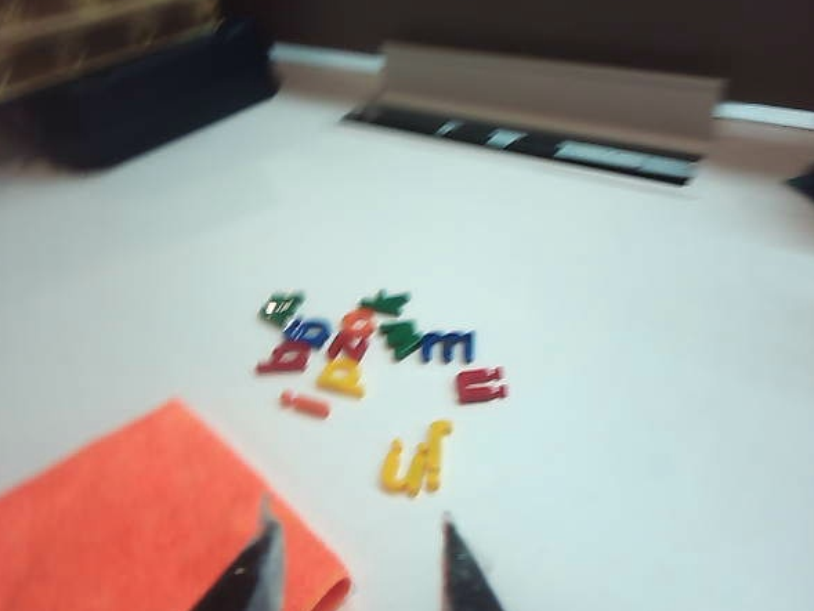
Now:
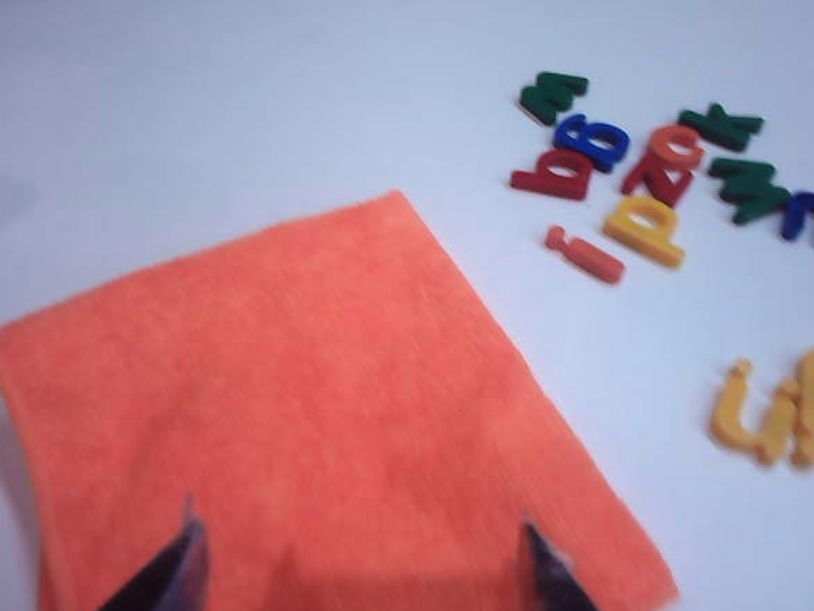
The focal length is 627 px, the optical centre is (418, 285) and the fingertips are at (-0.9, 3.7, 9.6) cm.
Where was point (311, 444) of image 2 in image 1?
[126, 569]
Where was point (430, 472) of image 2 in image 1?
[203, 562]
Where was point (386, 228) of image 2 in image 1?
[166, 425]
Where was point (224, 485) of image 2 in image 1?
[67, 606]
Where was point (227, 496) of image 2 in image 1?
out of view
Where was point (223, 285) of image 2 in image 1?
[55, 492]
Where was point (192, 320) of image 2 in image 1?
[36, 518]
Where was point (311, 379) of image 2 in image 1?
[123, 531]
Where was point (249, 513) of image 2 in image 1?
out of view
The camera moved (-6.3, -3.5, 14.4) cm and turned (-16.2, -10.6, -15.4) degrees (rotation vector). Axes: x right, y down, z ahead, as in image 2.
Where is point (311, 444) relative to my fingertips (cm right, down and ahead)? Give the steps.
In image 1: (126, 569)
Lens distortion: small
With the camera's turn undone = (126, 569) rotated by (16.2, 10.6, 15.4) degrees = (237, 305)
Parallax in y = 305 - 444 = -139 px
Pixels from centre = 305 - 285 = 20 px
Depth = (focal length × move down - pixels from centre × move ahead) / parallax = (627 × (-3.5) - 20 × 14.4) / (-139) = (-2194.5 - 288) / (-139) = -2482.5 / (-139) = 17.9 cm
Right of the camera = (x - centre x) × depth / focal length = (311 - 418) × 17.9 / 627 = -3.1 cm
Down from the camera = (y - centre y) × depth / focal length = (444 - 285) × 17.9 / 627 = 4.5 cm
Offset = (right, down, depth) - fingertips = (-3.1, 4.5, 17.9) - (-0.9, 3.7, 9.6) = (-2.2, 0.8, 8.3) cm
Between the fingers? no
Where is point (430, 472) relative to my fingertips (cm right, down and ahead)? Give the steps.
In image 1: (203, 562)
Lens distortion: small
With the camera's turn undone = (203, 562) rotated by (16.2, 10.6, 15.4) degrees = (300, 319)
Parallax in y = 319 - 472 = -153 px
Pixels from centre = 319 - 285 = 34 px
Depth = (focal length × move down - pixels from centre × move ahead) / parallax = (627 × (-3.5) - 34 × 14.4) / (-153) = (-2194.5 - 489.6) / (-153) = -2684.1 / (-153) = 17.5 cm
Right of the camera = (x - centre x) × depth / focal length = (430 - 418) × 17.5 / 627 = 0.3 cm
Down from the camera = (y - centre y) × depth / focal length = (472 - 285) × 17.5 / 627 = 5.2 cm
Offset = (right, down, depth) - fingertips = (0.3, 5.2, 17.5) - (-0.9, 3.7, 9.6) = (1.2, 1.5, 7.9) cm
Between the fingers? no
